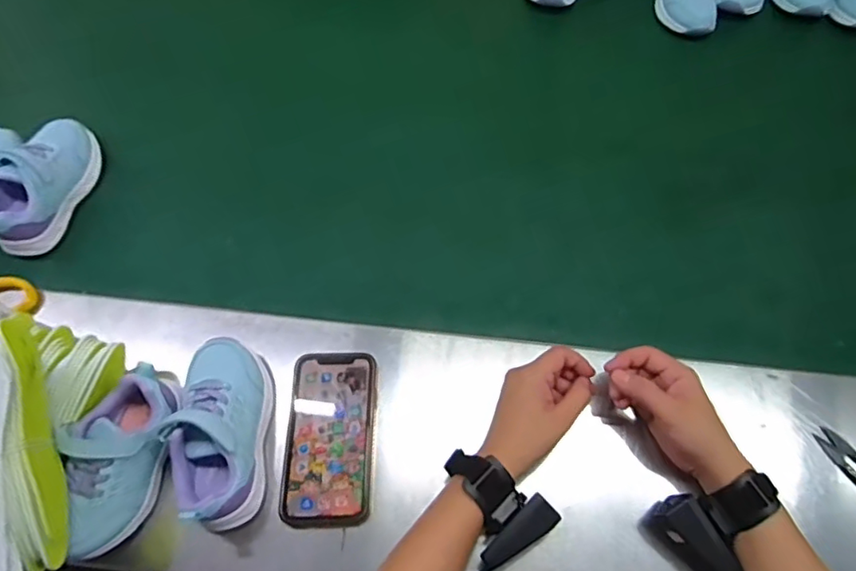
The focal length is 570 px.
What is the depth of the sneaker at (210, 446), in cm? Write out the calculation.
Edge pixels: (226, 337), (207, 530)
Real size across the line of sight ≈ 16.8 cm
Size in the image = √((226 - 207)² + (530 - 337)²) = 194 px
Distance = focal length × real size / size in the image = 570 × 16.8 / 194 = 49.4 cm
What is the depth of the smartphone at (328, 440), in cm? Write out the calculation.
Edge pixels: (334, 353), (323, 527)
Real size across the line of sight ≈ 16.1 cm
Size in the image = √((334 - 323)² + (527 - 353)²) = 174 px
Distance = focal length × real size / size in the image = 570 × 16.1 / 174 = 52.7 cm
